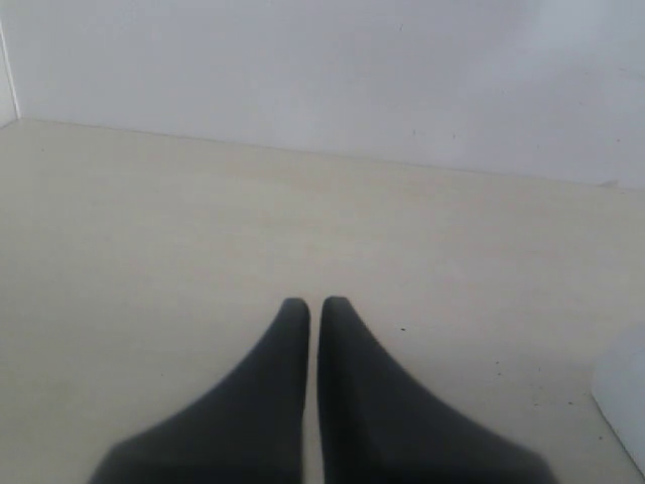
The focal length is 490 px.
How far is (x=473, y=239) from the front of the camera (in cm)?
54.4

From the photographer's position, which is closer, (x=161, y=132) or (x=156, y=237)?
(x=156, y=237)

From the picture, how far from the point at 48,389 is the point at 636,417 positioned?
1.283 ft

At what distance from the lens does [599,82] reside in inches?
24.64

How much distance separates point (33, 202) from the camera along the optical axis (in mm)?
532

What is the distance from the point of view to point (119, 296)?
0.415 meters

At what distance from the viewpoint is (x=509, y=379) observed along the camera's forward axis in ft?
1.227

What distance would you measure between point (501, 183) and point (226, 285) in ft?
1.377

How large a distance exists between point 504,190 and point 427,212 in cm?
13.8

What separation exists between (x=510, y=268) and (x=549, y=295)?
47 mm

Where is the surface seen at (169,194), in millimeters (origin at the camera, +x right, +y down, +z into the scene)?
(-174, -29, 573)

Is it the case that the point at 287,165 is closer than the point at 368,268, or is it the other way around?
the point at 368,268

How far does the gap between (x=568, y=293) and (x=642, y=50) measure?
33.7 cm

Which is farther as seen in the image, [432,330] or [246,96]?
[246,96]

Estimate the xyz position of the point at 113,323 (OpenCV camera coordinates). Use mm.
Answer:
(-162, 81, 390)

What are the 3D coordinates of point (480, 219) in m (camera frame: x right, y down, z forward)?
(0.188, 0.000, 0.585)

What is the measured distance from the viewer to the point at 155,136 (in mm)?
711

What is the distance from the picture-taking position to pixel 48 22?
63.9 centimetres

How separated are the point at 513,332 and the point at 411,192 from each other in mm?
254

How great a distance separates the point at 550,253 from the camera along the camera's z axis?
0.532 meters

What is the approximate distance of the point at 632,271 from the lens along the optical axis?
513 mm
